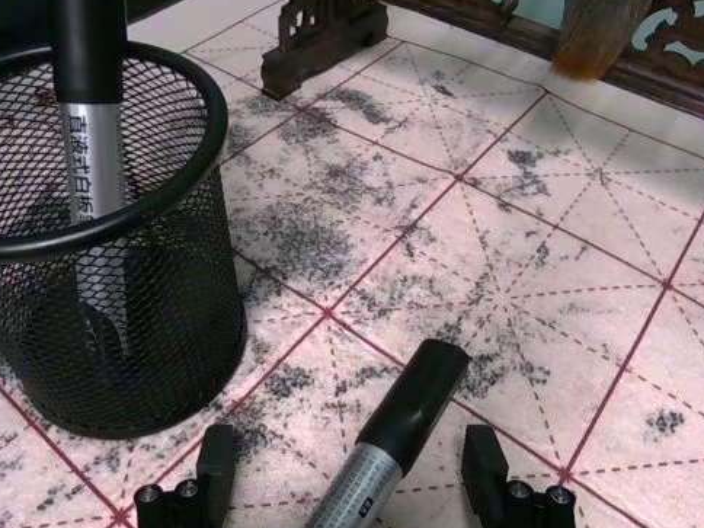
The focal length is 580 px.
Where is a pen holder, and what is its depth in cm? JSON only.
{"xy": [24, 262], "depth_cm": 12.1}
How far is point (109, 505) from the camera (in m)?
0.177
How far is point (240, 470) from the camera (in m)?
0.185
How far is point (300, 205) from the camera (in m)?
0.267
